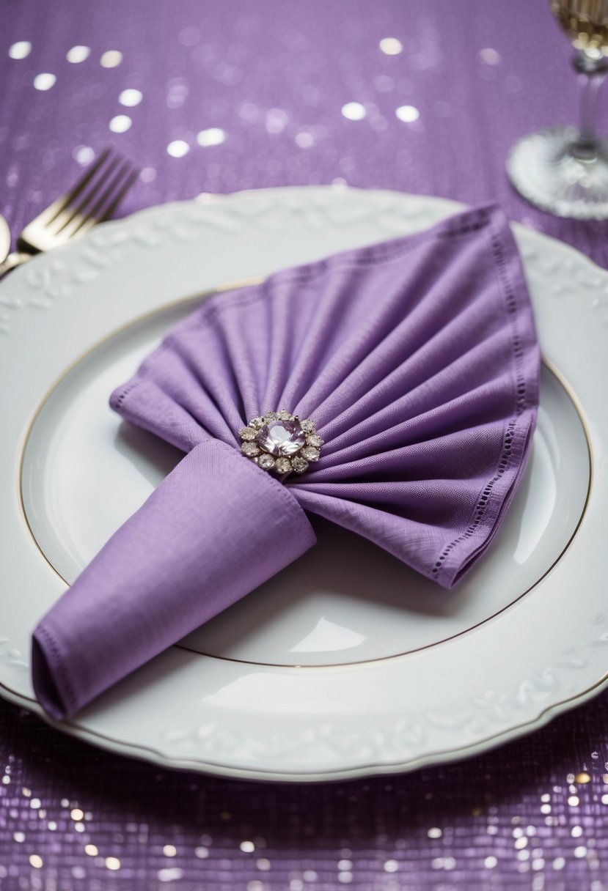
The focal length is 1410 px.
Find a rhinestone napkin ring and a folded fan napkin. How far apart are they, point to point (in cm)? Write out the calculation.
Rhinestone napkin ring: pixel (281, 442), depth ~ 53.2 cm
Folded fan napkin: pixel (378, 420), depth ~ 55.1 cm
Offset in the image plane ~ 3.9 cm
Depth offset = 55.1 - 53.2 = 1.9 cm
Distance = sqrt(offset in the image plane**2 + depth offset**2) = sqrt(3.9**2 + 1.9**2) = 4.3 cm
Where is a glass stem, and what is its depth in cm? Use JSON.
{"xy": [588, 104], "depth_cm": 71.9}
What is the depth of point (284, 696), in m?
0.49
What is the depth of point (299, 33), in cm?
83.3
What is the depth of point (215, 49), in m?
0.82
